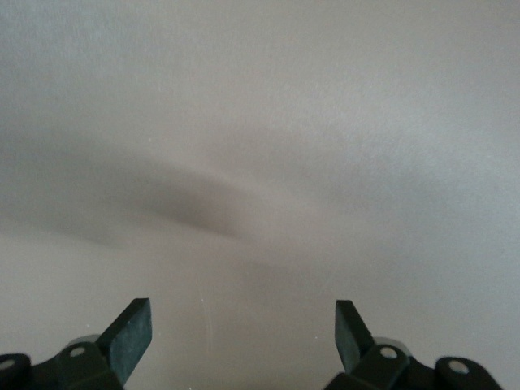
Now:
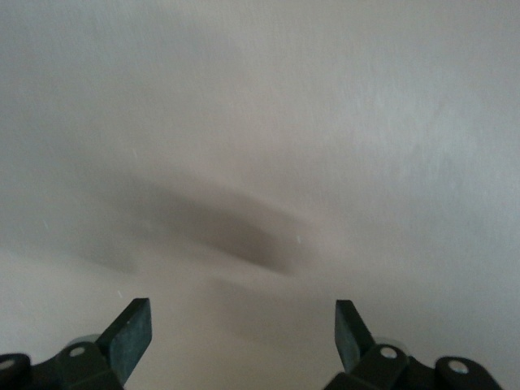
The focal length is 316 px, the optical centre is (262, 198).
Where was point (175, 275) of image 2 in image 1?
[232, 373]
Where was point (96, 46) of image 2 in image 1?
[178, 244]
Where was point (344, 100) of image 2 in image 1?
[342, 256]
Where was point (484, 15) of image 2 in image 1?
[424, 202]
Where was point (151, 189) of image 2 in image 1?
[215, 322]
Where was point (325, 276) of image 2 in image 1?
[335, 359]
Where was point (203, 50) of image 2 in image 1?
[250, 239]
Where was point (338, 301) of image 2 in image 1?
on the gripper
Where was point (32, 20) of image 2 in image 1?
[137, 234]
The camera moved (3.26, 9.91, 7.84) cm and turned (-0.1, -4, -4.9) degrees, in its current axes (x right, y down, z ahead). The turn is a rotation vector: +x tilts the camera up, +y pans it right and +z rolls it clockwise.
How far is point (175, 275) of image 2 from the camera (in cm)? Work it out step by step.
Match in image 1: (232, 373)
Lens distortion: small
With the camera's turn undone = (232, 373) rotated by (0.1, 4, 4.9) degrees = (239, 369)
Parallax in y = 369 - 275 = 94 px
Pixels from centre = 369 - 198 = 171 px
Depth = (focal length * move down - pixels from centre * move ahead) / parallax = (316 * 9.91 - 171 * 7.84) / 94 = (3131.56 - 1340.64) / 94 = 1790.92 / 94 = 19.1 cm
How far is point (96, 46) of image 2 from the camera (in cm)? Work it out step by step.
Match in image 1: (178, 244)
Lens distortion: small
With the camera's turn undone = (178, 244) rotated by (0.1, 4, 4.9) degrees = (198, 236)
Parallax in y = 236 - 46 = 190 px
Pixels from centre = 236 - 198 = 38 px
Depth = (focal length * move down - pixels from centre * move ahead) / parallax = (316 * 9.91 - 38 * 7.84) / 190 = (3131.56 - 297.92) / 190 = 2833.64 / 190 = 14.9 cm
